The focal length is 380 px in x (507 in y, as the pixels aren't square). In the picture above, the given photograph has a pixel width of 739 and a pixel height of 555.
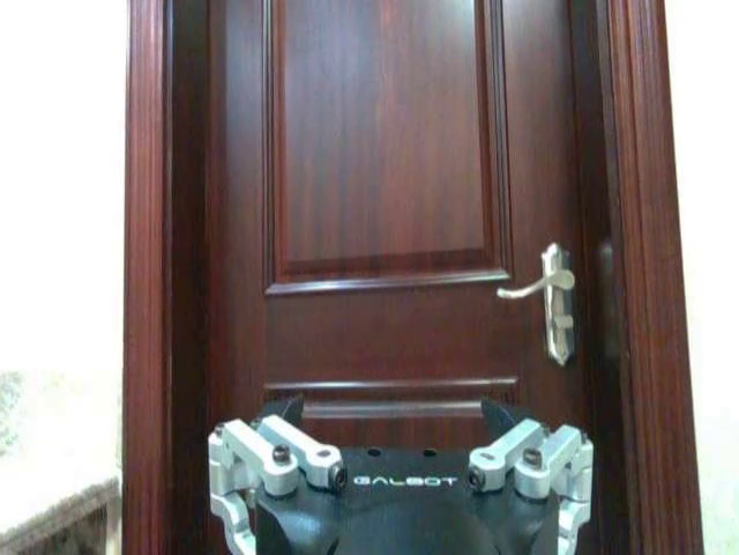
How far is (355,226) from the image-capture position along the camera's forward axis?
2.200 feet

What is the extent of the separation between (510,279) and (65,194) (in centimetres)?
79.0

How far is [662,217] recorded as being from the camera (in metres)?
0.496

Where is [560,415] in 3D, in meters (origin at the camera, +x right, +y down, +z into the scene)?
(0.294, 0.159, 0.595)

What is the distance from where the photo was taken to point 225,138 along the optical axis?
720mm

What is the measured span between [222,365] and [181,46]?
17.03 inches

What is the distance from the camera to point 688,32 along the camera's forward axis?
506mm

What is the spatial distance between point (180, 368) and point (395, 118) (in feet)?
1.599

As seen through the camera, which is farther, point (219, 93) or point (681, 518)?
point (219, 93)

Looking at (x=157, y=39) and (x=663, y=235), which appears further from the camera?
(x=157, y=39)

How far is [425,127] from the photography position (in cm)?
65.7

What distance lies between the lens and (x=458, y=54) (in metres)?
0.651

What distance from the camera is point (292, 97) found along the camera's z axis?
2.309 ft

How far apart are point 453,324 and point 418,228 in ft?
0.445

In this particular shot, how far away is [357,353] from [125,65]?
539mm

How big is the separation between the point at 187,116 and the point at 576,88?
0.662 meters

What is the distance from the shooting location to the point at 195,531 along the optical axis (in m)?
0.641

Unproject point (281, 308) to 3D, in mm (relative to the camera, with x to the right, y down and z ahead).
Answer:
(-169, 36, 684)

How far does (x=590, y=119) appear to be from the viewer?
57.4 centimetres

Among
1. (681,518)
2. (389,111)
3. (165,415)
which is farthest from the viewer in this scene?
(389,111)

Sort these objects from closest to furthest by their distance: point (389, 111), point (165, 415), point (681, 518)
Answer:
1. point (681, 518)
2. point (165, 415)
3. point (389, 111)

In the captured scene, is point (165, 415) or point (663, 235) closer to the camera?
point (663, 235)

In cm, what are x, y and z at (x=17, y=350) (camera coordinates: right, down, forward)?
(-62.7, 9.2, 66.2)
